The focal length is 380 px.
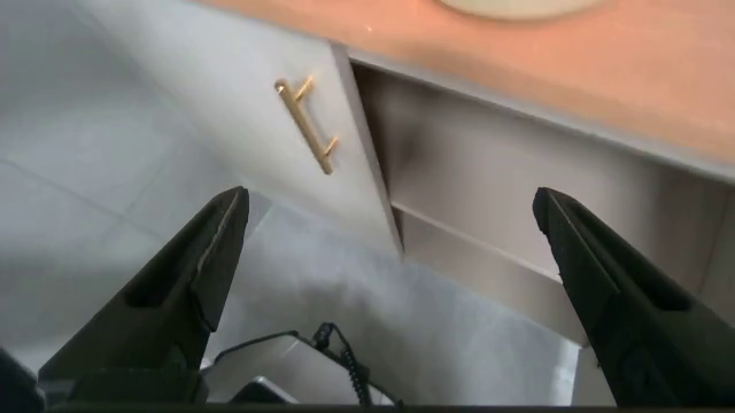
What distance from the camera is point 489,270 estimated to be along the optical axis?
32.20 inches

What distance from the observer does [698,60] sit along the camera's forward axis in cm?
18.8

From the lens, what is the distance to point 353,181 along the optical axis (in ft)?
1.72

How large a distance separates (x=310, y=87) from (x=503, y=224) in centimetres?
34.7

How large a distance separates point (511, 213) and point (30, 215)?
0.74 metres

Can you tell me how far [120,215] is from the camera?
705 mm

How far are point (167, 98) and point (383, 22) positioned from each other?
0.55 metres

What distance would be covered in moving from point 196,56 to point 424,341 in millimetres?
750

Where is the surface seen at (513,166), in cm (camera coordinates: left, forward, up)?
(-22.5, 56.7, 5.9)

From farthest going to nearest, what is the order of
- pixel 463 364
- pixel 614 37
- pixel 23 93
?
1. pixel 463 364
2. pixel 23 93
3. pixel 614 37

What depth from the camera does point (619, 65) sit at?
0.19 meters

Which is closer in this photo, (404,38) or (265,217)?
(404,38)

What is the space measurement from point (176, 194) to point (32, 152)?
26.1 centimetres

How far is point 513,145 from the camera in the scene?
575 mm

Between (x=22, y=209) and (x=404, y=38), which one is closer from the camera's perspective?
(x=404, y=38)

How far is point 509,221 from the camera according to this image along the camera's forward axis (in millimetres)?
545

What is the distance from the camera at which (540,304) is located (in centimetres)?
76.9

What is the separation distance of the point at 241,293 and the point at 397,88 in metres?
0.70

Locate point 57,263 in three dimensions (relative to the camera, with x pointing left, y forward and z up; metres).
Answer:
(0.534, 0.649, -0.101)

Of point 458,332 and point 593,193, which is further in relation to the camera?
point 458,332

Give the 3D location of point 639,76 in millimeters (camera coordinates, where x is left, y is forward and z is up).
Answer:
(-141, 191, 66)

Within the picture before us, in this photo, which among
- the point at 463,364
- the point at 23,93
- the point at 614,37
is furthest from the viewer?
the point at 463,364

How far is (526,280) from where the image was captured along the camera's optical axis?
31.22 inches
